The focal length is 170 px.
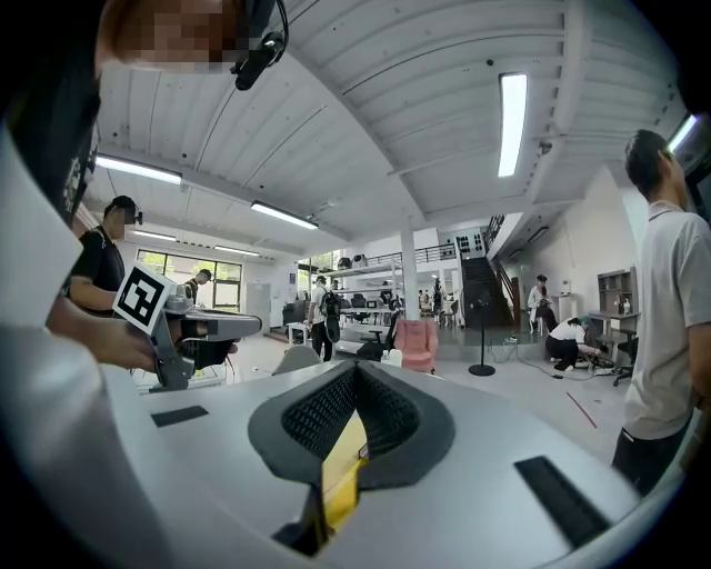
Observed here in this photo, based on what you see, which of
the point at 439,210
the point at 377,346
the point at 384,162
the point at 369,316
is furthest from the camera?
the point at 369,316

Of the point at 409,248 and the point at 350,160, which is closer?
the point at 350,160

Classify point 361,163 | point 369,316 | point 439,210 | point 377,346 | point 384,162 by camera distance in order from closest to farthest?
point 384,162
point 361,163
point 377,346
point 439,210
point 369,316

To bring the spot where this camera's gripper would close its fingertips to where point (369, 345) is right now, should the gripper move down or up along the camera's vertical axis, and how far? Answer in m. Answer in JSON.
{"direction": "down", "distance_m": 0.955}

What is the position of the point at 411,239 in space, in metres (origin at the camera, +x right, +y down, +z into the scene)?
(1.111, -0.827, 3.274)

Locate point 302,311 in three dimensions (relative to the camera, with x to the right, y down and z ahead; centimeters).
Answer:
(-106.6, 62.1, 322.5)

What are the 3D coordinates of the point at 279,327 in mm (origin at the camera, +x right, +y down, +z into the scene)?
(-2812, 1711, 5727)

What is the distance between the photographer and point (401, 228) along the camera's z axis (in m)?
3.356

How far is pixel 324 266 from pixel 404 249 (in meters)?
3.396

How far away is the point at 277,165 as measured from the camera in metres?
1.761

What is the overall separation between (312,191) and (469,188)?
2458mm

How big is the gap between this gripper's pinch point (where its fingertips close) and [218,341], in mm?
204

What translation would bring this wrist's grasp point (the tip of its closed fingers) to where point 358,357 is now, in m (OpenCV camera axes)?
(0.040, 1.460, 3.042)

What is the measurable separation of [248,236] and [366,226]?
3.033 m

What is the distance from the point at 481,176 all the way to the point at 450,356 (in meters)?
3.027

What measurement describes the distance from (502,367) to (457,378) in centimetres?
85.6

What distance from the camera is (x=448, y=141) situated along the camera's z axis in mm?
1397

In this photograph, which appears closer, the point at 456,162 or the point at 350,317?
the point at 456,162

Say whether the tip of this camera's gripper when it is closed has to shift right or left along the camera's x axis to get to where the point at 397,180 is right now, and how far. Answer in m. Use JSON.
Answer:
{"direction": "right", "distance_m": 0.517}

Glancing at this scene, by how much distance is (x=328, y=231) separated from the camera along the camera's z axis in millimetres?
3609

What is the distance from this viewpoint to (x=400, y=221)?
3.372 m

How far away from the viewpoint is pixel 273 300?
18.538ft

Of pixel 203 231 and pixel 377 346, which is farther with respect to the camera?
pixel 203 231

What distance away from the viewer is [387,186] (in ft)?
7.530

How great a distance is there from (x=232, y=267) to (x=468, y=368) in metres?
6.829

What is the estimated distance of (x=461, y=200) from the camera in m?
2.528

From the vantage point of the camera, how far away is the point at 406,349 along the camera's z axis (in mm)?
2378
